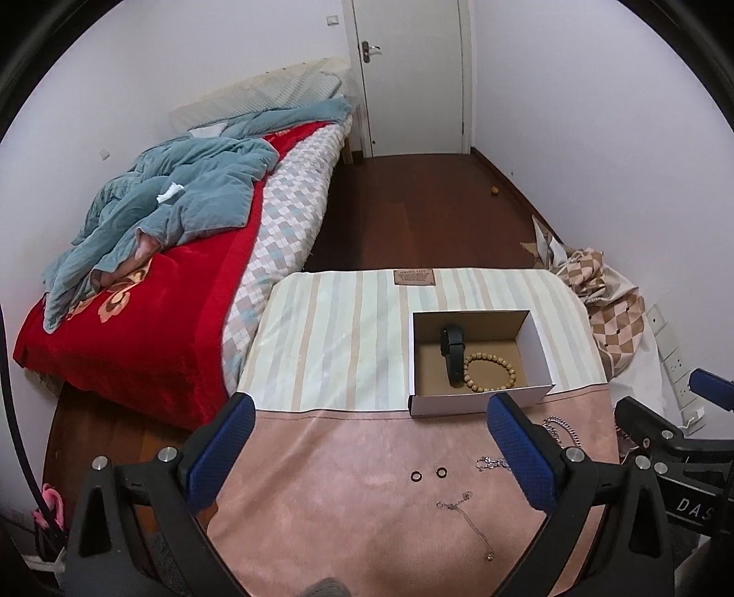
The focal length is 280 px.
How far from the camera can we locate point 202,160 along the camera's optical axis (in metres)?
0.783

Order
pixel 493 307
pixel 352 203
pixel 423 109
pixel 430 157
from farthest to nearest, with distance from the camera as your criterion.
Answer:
1. pixel 430 157
2. pixel 423 109
3. pixel 352 203
4. pixel 493 307

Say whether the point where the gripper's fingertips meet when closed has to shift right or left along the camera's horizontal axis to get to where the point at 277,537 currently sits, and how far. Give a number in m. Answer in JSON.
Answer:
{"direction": "left", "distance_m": 0.113}

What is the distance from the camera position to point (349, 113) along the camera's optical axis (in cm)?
153.7

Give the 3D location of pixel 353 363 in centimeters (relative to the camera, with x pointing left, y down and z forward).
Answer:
(2.4, 7.5, 40.9)

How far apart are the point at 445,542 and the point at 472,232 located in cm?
136.5

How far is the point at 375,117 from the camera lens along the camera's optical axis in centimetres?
185.9

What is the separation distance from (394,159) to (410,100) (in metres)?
0.539

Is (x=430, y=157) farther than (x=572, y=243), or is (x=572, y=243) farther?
(x=430, y=157)

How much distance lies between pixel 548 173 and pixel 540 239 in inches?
21.59

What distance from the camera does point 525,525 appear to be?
0.230 m

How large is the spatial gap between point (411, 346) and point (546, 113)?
142.4cm

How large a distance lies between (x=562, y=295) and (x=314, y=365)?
0.460 metres

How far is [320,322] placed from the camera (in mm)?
466

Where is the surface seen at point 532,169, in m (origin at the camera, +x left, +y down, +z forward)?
(-0.913, -0.799, 1.233)

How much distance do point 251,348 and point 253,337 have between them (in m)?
0.024

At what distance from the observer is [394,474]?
303 mm

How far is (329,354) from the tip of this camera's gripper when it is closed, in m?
0.301

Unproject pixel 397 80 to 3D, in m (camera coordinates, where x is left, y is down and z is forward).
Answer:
(-0.210, -1.770, 1.603)

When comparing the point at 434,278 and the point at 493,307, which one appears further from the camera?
the point at 434,278

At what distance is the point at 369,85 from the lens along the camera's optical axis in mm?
1640

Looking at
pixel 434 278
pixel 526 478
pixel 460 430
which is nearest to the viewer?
pixel 526 478

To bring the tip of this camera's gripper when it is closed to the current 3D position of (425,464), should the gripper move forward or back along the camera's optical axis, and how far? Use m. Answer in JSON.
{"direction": "forward", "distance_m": 0.176}

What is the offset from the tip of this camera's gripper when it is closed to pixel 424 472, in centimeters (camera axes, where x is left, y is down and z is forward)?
(-6.7, 16.1, 16.9)

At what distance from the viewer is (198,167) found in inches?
29.90

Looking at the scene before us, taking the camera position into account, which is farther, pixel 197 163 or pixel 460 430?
pixel 197 163

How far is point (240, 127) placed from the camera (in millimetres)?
1531
